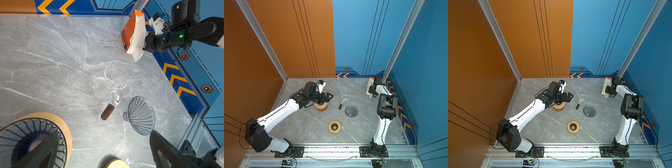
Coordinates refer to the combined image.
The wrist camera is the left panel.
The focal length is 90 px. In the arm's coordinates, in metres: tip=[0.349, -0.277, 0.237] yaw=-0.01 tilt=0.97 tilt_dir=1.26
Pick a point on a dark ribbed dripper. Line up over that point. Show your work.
Dark ribbed dripper: pixel (17, 142)
Where the gripper would land: (73, 132)
Gap right in the picture ≈ -0.097 m
Gap up in the picture ≈ -0.010 m
Picture right, in the arm's axes = (cos(yaw), sin(yaw)) = (cos(-0.01), sin(-0.01)) = (1.000, -0.010)
Picture up, in the arm's axes = (-sin(yaw), cos(yaw)) = (0.010, 1.000)
Move = gap right * picture right + gap up * picture up = -0.097 * (1.000, -0.010) + (-0.010) * (0.010, 1.000) = (-0.097, -0.009) m
Target = tip + move = (0.349, -0.277) + (-0.097, -0.009) = (0.252, -0.286) m
Distance to move = sqrt((-0.097)^2 + (-0.009)^2) = 0.097 m
Lined up before the move (within 0.02 m)? 0.097 >= 0.02, so no
